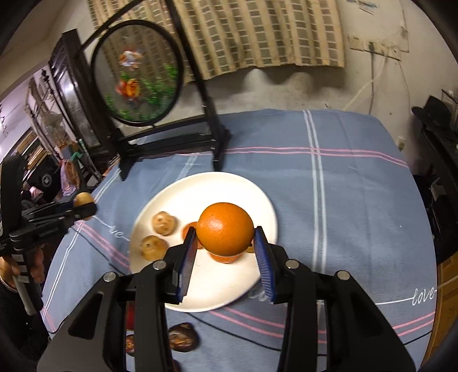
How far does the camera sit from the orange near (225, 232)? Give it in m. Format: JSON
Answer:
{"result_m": 0.103}
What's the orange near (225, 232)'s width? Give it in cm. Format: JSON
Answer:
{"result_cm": 3.8}
